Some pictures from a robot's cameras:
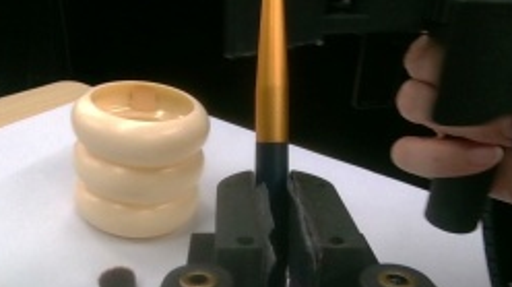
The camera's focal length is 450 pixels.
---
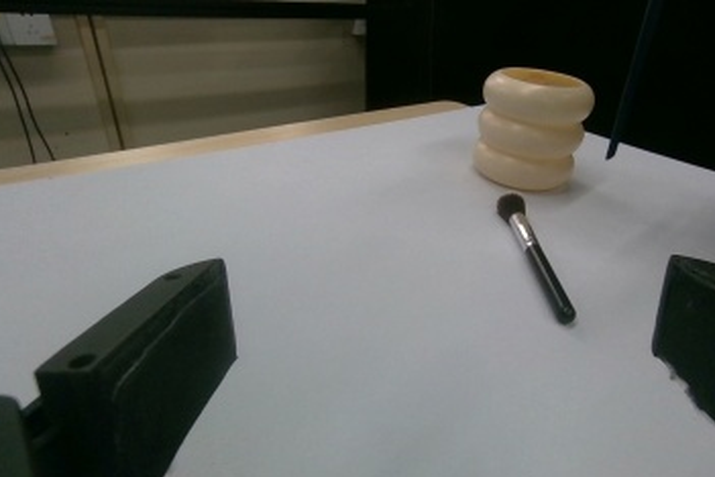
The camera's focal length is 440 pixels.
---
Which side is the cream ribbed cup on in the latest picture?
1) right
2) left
1) right
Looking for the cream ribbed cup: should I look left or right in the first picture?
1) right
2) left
2) left
